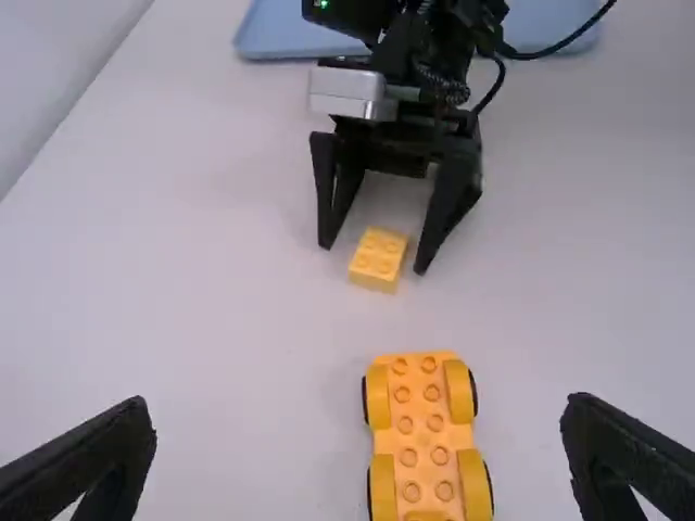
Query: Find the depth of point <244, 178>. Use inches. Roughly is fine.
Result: 14
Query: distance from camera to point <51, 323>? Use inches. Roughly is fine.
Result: 12
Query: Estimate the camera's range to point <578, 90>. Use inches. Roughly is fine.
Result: 15
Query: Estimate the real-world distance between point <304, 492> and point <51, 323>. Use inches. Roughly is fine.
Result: 9
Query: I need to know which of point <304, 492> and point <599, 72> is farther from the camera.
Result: point <599, 72>
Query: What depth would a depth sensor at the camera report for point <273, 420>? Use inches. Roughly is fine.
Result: 10
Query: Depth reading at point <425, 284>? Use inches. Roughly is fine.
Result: 12
